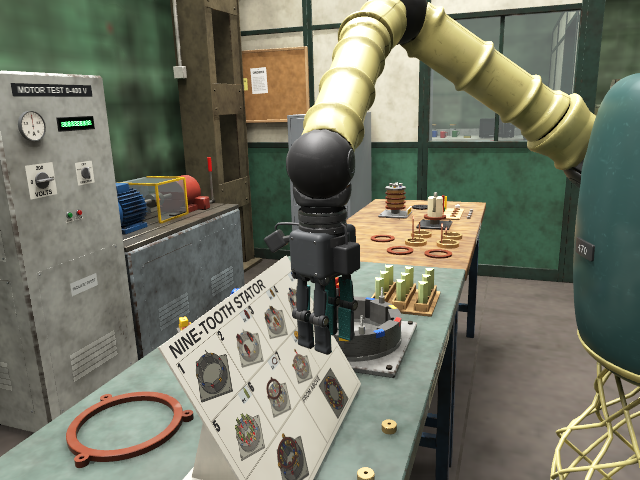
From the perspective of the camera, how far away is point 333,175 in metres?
0.634

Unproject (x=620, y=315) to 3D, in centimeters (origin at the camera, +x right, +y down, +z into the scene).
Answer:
(47.0, 11.8, 82.1)

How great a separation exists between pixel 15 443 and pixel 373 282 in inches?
70.28

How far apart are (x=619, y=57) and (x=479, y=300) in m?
5.369

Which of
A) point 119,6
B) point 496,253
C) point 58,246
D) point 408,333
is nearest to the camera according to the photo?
point 408,333

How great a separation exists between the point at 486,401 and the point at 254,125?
3101mm

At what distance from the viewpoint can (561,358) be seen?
288.7cm

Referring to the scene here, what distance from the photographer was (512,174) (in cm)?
400.7

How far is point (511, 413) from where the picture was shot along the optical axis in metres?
2.397

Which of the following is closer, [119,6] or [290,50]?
[119,6]

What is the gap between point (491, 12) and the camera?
377.6 centimetres

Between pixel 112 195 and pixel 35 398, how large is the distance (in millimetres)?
975

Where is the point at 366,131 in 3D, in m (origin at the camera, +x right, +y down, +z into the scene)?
(0.366, -0.853, 4.124)

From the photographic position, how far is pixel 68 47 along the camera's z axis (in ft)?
10.659

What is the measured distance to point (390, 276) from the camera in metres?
1.553

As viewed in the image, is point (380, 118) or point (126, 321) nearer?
point (126, 321)

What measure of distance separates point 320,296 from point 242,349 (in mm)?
190

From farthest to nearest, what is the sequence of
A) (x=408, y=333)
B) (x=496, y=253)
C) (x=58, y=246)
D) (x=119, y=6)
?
(x=496, y=253), (x=119, y=6), (x=58, y=246), (x=408, y=333)

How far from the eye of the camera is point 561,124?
0.989 m

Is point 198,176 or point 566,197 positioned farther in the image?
point 198,176

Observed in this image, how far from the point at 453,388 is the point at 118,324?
167.4 centimetres

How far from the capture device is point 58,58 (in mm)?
3183

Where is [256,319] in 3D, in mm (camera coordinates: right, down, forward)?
(-104, 130, 857)
